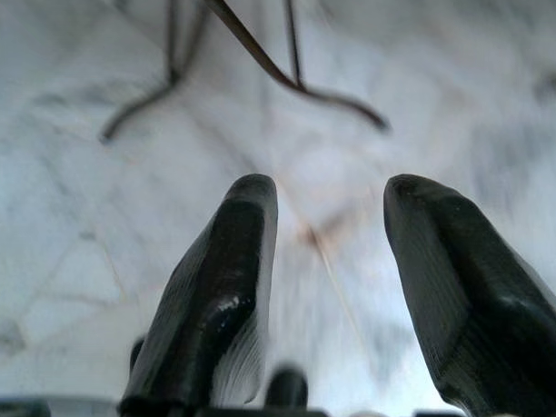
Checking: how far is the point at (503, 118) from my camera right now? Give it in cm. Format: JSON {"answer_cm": 85.6}
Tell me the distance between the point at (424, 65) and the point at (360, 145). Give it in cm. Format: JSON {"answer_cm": 27.3}
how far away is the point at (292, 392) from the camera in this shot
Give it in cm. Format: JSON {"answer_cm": 65.9}
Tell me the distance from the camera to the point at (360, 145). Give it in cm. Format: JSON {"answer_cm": 84.9}
